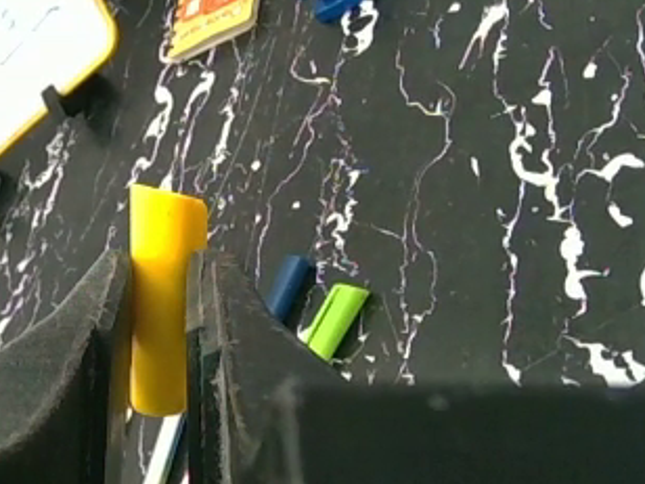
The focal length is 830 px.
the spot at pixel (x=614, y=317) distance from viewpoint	30 cm
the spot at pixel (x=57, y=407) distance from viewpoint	8 cm
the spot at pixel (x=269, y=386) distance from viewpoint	9 cm
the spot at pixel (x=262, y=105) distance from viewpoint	48 cm
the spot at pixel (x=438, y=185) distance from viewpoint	37 cm
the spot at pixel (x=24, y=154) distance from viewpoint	68 cm
